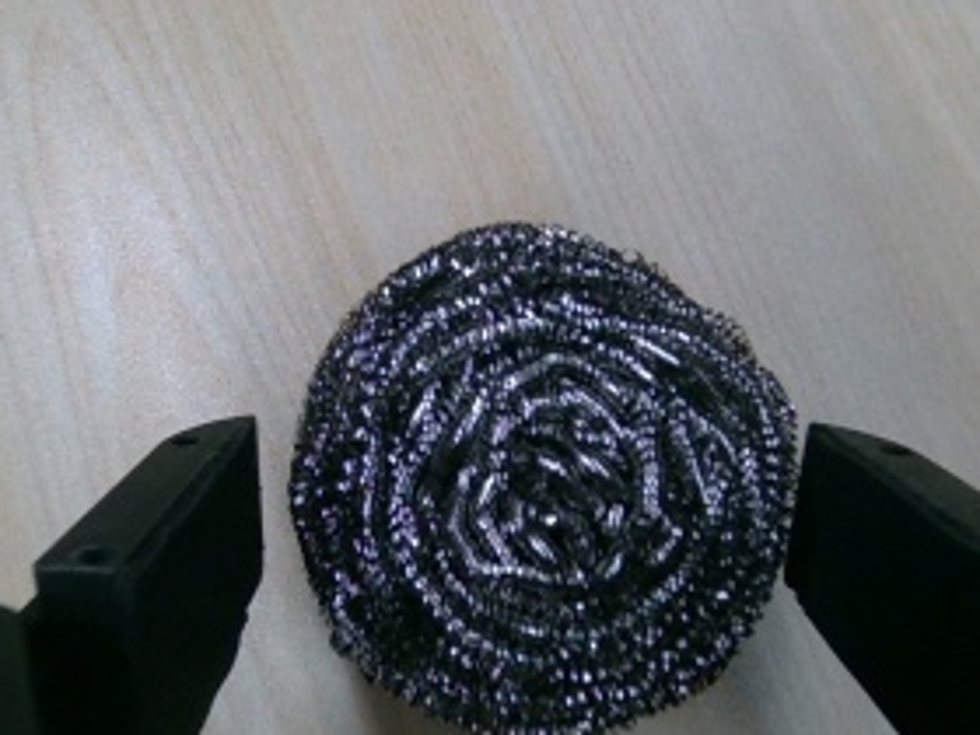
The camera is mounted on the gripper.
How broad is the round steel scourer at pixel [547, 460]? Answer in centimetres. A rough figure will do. 6 centimetres
